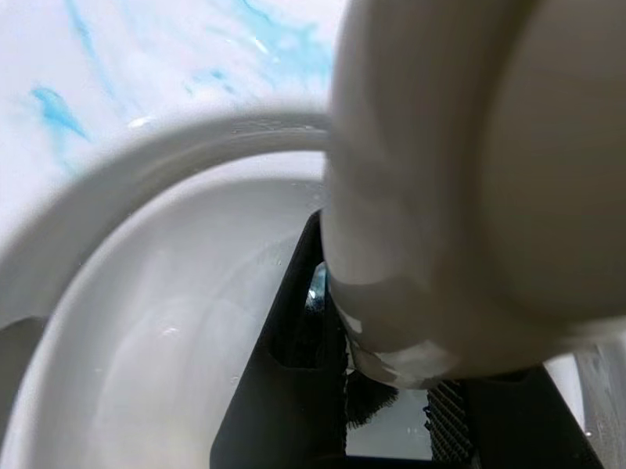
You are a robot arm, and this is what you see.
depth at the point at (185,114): 19 cm
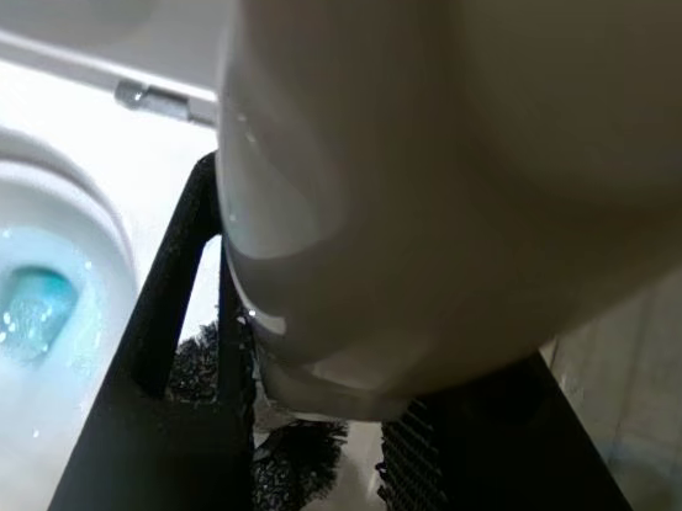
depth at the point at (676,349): 98 cm
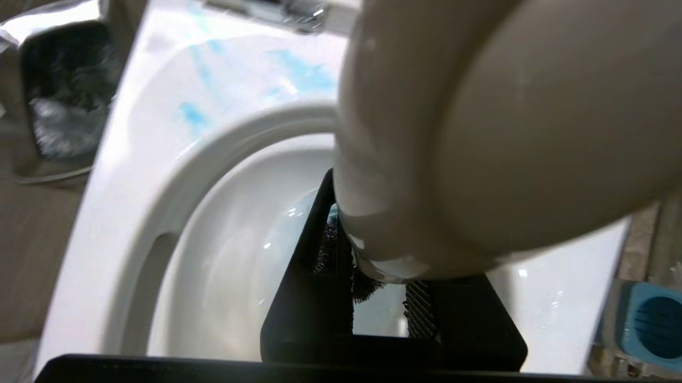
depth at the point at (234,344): 36 cm
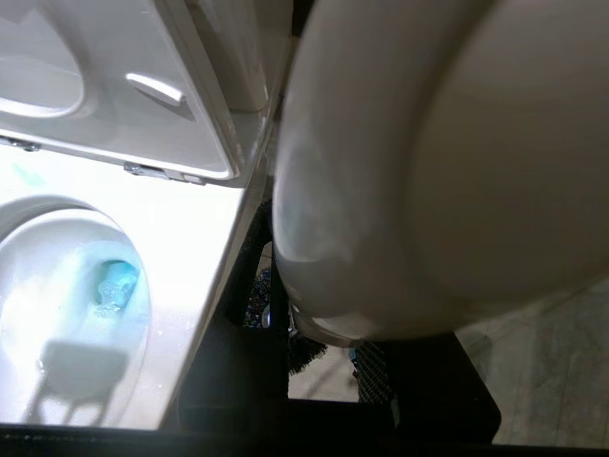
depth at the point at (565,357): 85 cm
